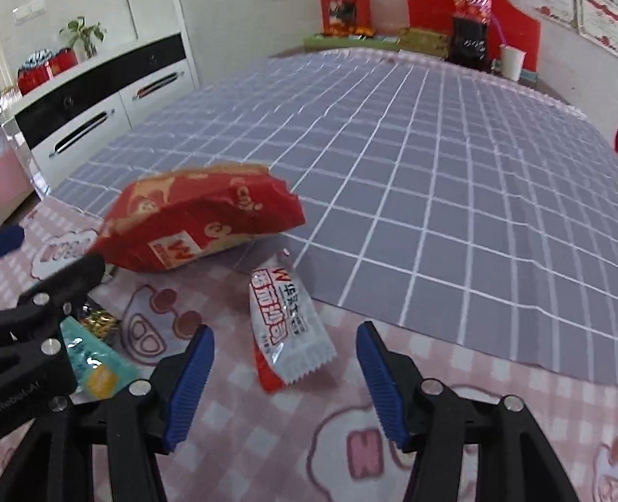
<question>camera to point x=263, y=195 distance pls
1) 13.7 cm
2) 76.8 cm
3) 43.2 cm
4) 24.3 cm</question>
<answer>1) 13.7 cm</answer>
<question>Length of the straight line joining point x=263, y=195 and the white packet seen at x=288, y=334?
1) 11.6 cm
2) 6.5 cm
3) 3.6 cm
4) 20.8 cm</question>
<answer>2) 6.5 cm</answer>
<question>Depth reading at the white packet seen at x=288, y=334?
1) 12.7 cm
2) 27.1 cm</question>
<answer>1) 12.7 cm</answer>
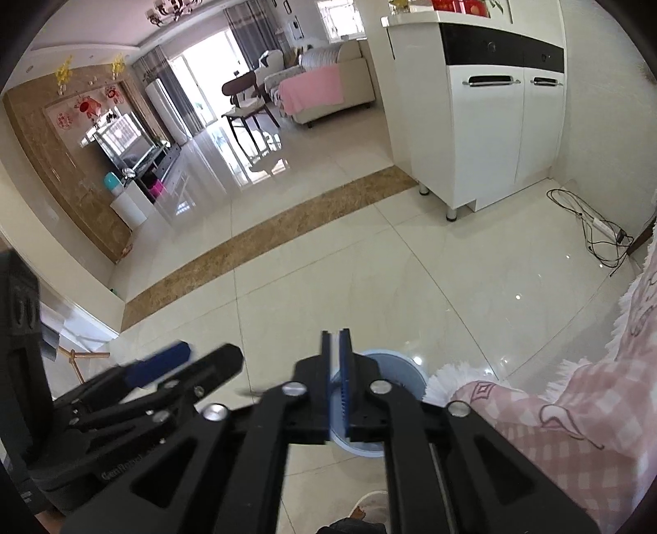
<question>camera to point x=370, y=483 distance pls
1) 54.6 cm
2) 109.1 cm
3) 218.0 cm</question>
<answer>1) 54.6 cm</answer>
<question>Length of the straight line joining the white cabinet seen at x=485, y=123 and point x=221, y=71?
1) 964.9 cm
2) 1762.5 cm
3) 528.3 cm</question>
<answer>3) 528.3 cm</answer>
<question>Depth reading at point x=331, y=259?
1) 203.1 cm
2) 107.8 cm
3) 57.2 cm</question>
<answer>2) 107.8 cm</answer>
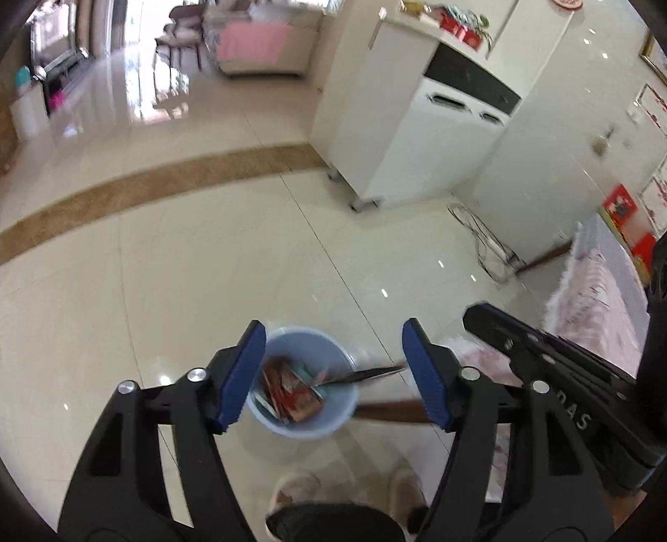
<question>camera to point x=300, y=51 distance pls
1) 573.4 cm
2) 93.0 cm
3) 312.7 cm
4) 170.6 cm</question>
<answer>4) 170.6 cm</answer>
<question>Length of the straight line joining point x=265, y=104 and the light blue bin seen at x=304, y=385?
1) 99.0 cm
2) 182.4 cm</question>
<answer>2) 182.4 cm</answer>
<question>Depth reading at the light blue bin seen at x=304, y=385?
1) 67.1 cm
2) 141.5 cm</question>
<answer>1) 67.1 cm</answer>
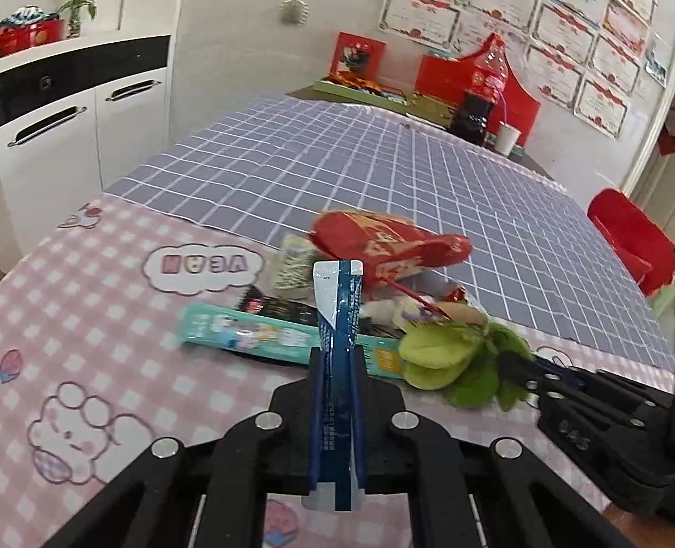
<question>camera to the blue wrapper seen at x=337, y=318 distance pls
1) 7.8 cm
2) 12.9 cm
3) 21.2 cm
4) 4.8 cm</question>
<answer>2) 12.9 cm</answer>
<question>Length of the straight line joining point x=269, y=233 and the blue wrapper seen at x=337, y=318?
1) 10.1 cm
2) 34.8 cm
3) 64.9 cm
4) 18.7 cm</question>
<answer>4) 18.7 cm</answer>
<question>Depth reading at point x=574, y=402?
1) 20.6 cm
2) 12.3 cm</question>
<answer>2) 12.3 cm</answer>
